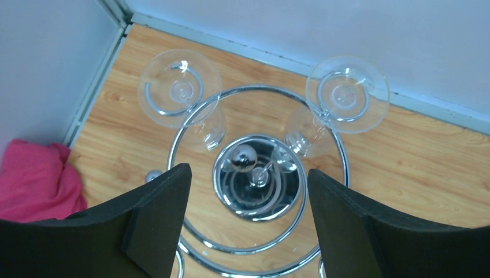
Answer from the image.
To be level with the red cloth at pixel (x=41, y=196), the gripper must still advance 9 centimeters.
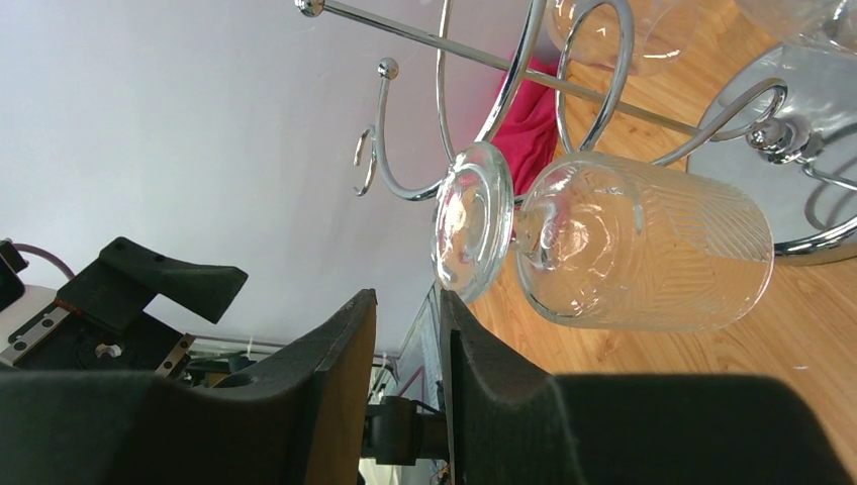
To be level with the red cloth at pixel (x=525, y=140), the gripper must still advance 37 centimeters.
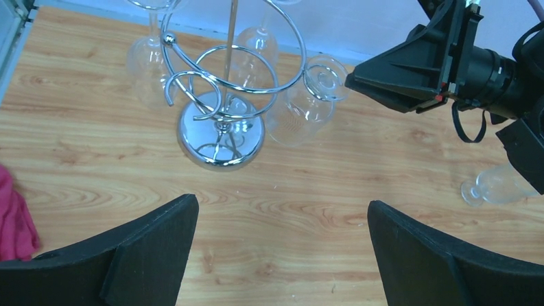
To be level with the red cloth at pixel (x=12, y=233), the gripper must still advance 8 centimeters.
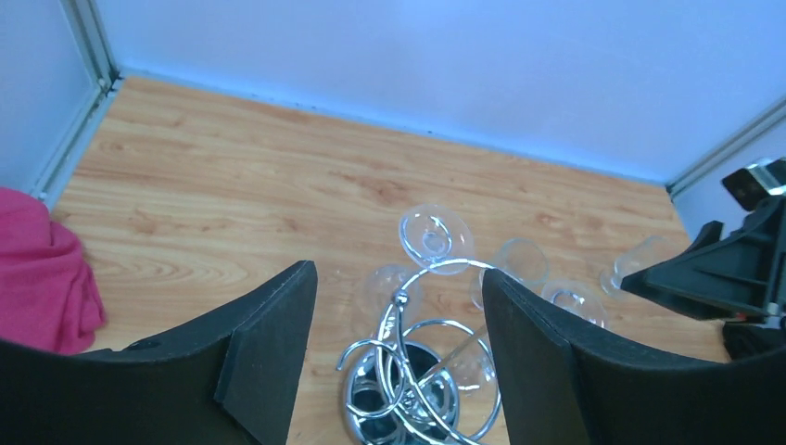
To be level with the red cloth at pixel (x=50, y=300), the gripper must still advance 11 centimeters.
